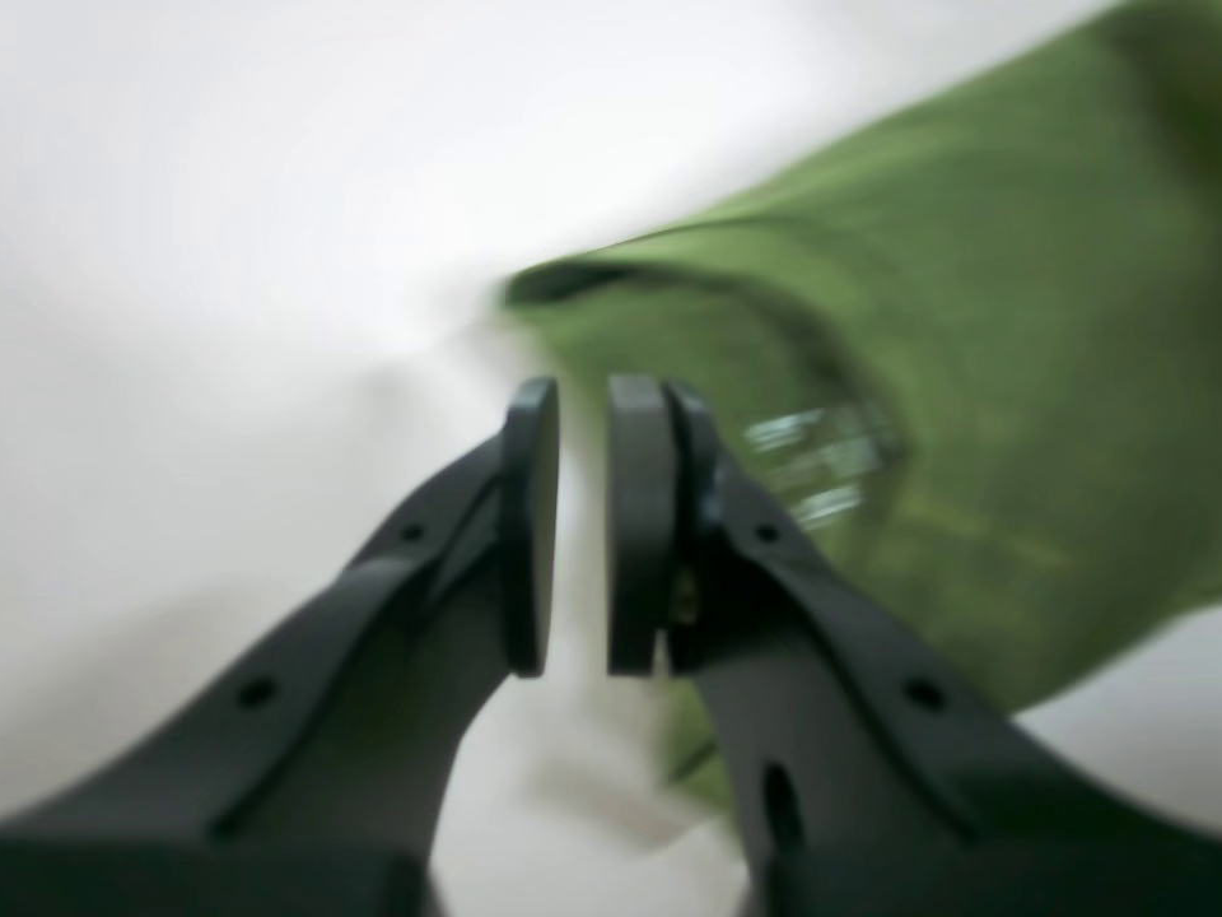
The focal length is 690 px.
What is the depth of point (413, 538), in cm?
8.6
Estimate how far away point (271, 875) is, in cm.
3.9
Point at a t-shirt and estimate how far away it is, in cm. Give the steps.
Position in the image: (1109, 317)
Edge pixels: (884, 120), (1122, 651)
Apparent span = √((1122 - 884)² + (651 - 120)²) = 582 px
Actual span ≈ 17.7 cm
Depth = focal length × actual span / apparent span = 690 × 17.7 / 582 = 21.0 cm
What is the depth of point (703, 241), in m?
0.217
